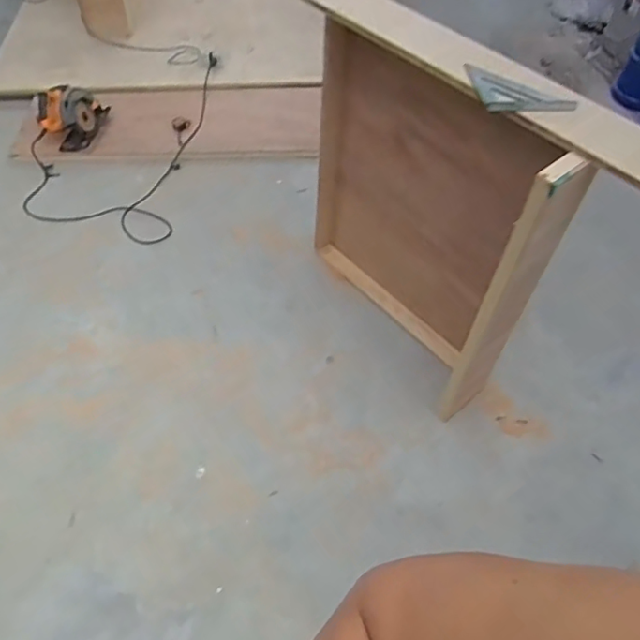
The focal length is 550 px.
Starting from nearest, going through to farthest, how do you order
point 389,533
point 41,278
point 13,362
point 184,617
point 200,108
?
1. point 184,617
2. point 389,533
3. point 13,362
4. point 41,278
5. point 200,108

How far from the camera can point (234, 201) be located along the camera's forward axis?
7.547 ft

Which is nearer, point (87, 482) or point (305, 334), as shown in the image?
point (87, 482)

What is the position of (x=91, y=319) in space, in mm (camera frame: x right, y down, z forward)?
(-739, -4, 1798)

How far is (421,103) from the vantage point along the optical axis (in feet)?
4.431

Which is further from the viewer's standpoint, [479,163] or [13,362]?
[13,362]

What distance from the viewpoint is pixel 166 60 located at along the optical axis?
2.588 meters

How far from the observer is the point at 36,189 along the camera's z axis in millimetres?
2141

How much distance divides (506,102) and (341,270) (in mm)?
1003

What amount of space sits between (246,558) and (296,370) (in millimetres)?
531

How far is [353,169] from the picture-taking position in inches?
65.91

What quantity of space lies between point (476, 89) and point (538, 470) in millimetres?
1086

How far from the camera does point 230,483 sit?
1.514 meters

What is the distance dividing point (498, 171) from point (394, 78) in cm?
35.7

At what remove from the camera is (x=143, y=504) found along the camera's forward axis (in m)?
1.516

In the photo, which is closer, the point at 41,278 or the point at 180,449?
the point at 180,449

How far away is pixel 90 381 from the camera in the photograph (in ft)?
5.535

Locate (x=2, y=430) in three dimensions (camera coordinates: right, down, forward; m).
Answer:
(-0.894, 0.310, 1.575)

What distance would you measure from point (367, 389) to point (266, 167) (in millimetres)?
1045

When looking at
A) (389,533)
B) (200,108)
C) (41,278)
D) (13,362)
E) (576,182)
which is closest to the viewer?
(576,182)

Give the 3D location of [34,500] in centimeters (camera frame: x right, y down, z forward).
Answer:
(-75.6, 47.8, 148.3)

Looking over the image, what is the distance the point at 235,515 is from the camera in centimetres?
142.7

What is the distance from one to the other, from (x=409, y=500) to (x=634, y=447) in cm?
70.5
